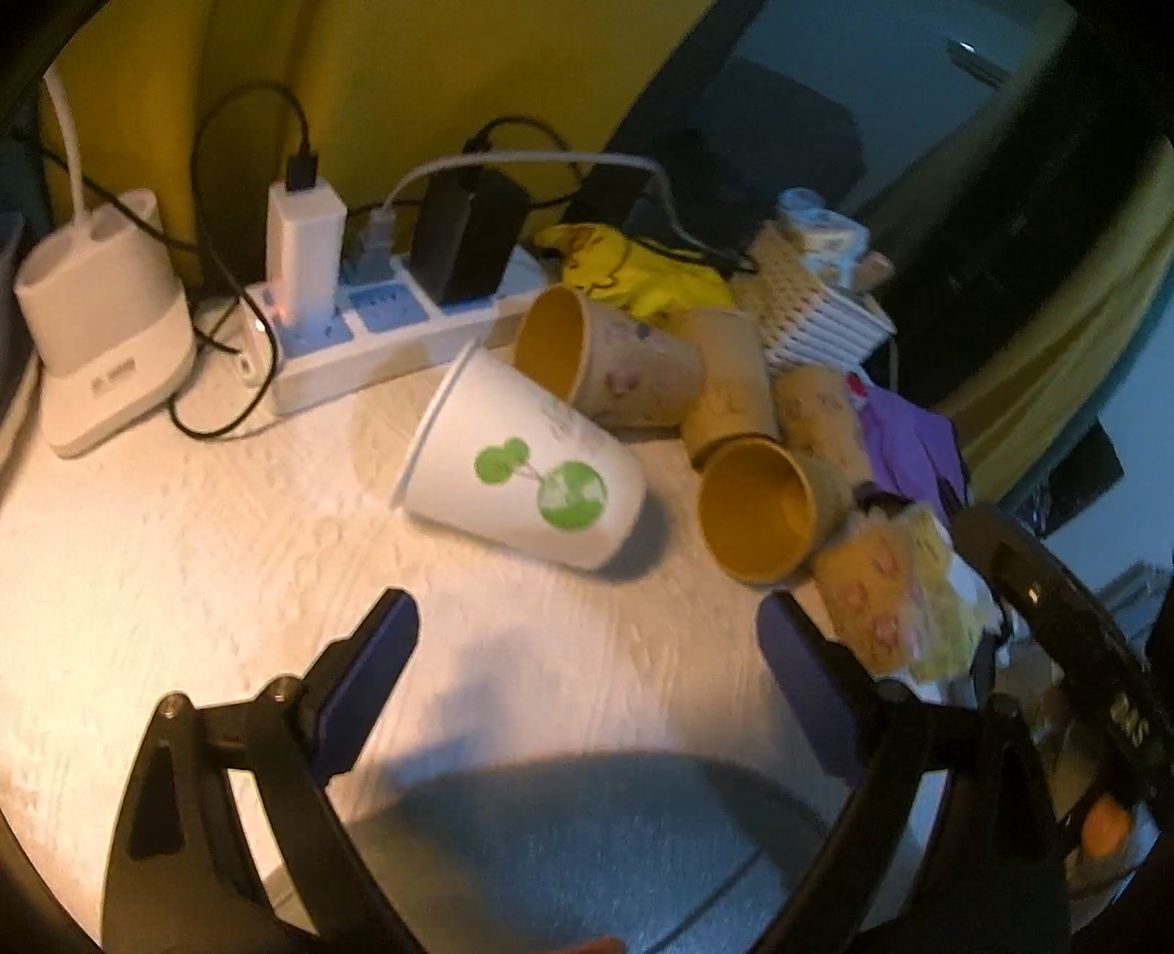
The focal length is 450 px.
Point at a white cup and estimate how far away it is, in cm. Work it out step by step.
Position in the image: (525, 485)
Edges: (500, 544), (557, 399)
Size in the image = √((557 − 500)² + (544 − 399)²) = 156 px
Physical size ≈ 5.6 cm
Depth = focal length × physical size / size in the image = 450 × 5.6 / 156 = 16.2 cm
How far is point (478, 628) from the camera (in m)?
0.163
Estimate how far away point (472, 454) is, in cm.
13.9
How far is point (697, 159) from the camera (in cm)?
30.5
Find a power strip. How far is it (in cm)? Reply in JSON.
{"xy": [353, 346], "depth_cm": 17.8}
